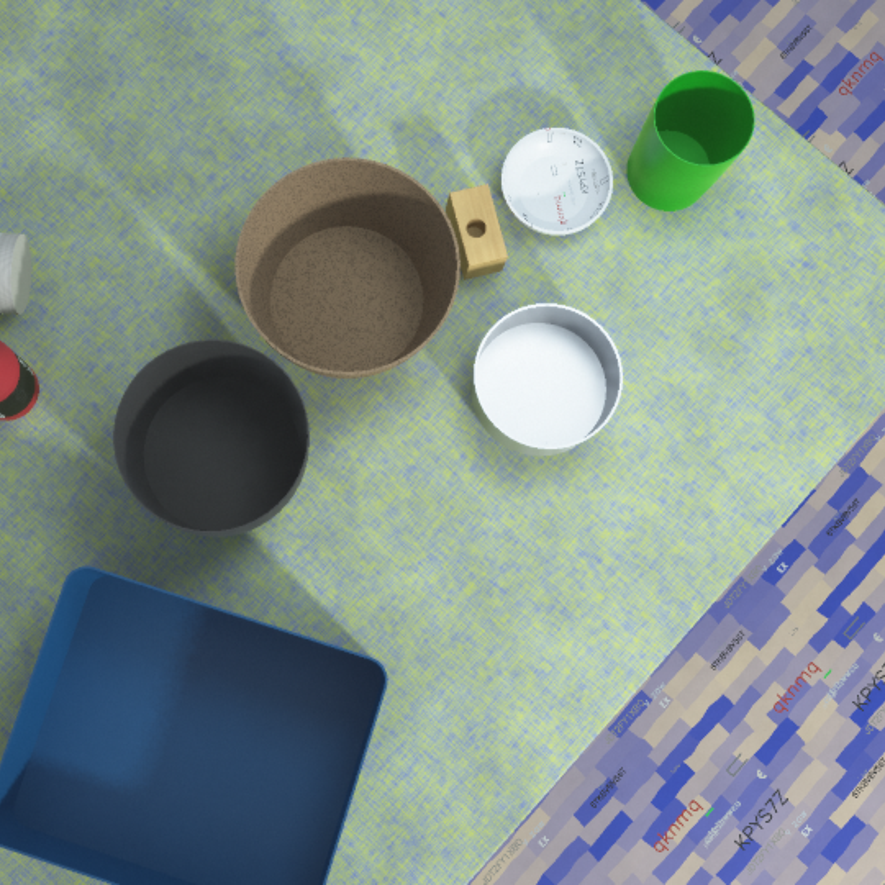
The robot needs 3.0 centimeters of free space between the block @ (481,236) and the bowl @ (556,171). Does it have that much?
no
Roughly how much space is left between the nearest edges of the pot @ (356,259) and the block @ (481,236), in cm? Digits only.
2.5
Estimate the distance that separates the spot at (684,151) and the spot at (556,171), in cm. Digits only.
11.3
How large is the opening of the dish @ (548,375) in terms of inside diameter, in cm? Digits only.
11.7
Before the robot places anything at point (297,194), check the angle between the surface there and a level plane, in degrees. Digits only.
80
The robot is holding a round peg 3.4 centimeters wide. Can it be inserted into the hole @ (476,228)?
no
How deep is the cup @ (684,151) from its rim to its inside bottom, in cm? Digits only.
11.1
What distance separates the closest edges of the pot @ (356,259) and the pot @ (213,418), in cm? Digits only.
0.7
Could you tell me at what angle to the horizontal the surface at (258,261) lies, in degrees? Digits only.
78
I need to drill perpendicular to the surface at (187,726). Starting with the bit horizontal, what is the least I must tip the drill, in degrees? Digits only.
90
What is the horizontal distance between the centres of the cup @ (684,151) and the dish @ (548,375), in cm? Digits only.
22.6
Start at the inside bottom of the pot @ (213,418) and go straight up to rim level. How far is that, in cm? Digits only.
9.6
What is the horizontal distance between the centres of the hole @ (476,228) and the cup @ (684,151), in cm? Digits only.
18.5
